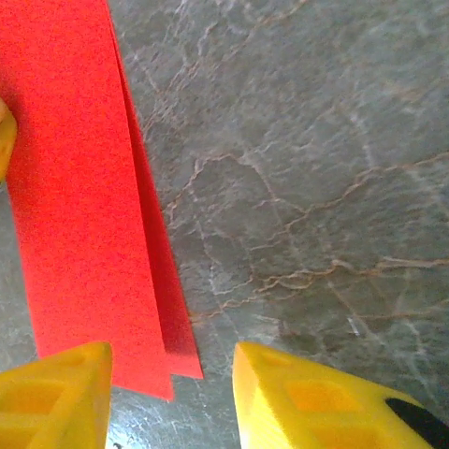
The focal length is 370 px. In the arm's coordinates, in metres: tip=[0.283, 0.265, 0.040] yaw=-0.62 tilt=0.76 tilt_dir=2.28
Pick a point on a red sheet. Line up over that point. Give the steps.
Red sheet: at (101, 275)
Spot straight below the gripper: (225, 323)
Offset right in the image ≈ -0.057 m
Offset up in the image ≈ -0.001 m
Image right, in the arm's axes = (cos(yaw), sin(yaw)) = (cos(-0.62), sin(-0.62)) = (0.814, -0.581)
Image up, in the arm's axes = (-sin(yaw), cos(yaw)) = (0.581, 0.814)
Move = offset right * image right + offset up * image up = -0.057 * (0.814, -0.581) + (-0.001) * (0.581, 0.814) = (-0.047, 0.032) m
Goal = tip + move = (0.283, 0.265) + (-0.047, 0.032) = (0.236, 0.297) m
Length of the move = sqrt((-0.047)^2 + 0.032^2) = 0.057 m
Already lined up (within 0.02 m)? 0.057 >= 0.02, so no
